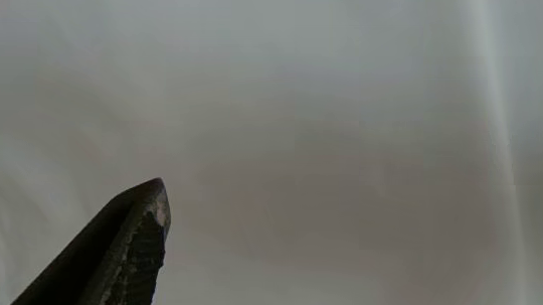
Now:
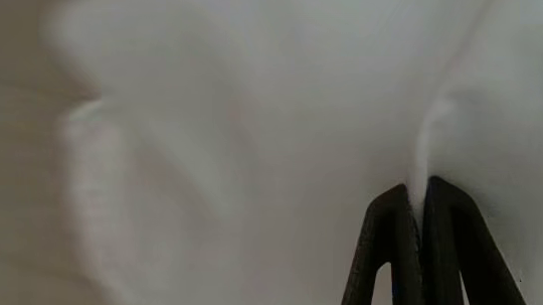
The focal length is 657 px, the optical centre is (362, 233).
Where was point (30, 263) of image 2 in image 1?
out of view
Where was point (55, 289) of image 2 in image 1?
out of view
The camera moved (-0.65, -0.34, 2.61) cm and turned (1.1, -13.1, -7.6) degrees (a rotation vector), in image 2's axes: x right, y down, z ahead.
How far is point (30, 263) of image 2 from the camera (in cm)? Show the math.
Match in image 1: out of view, so can't triangulate
Estimated depth ≈ 74.9 cm
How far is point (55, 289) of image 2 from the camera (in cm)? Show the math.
Match in image 1: out of view, so can't triangulate
Estimated depth ≈ 74.8 cm
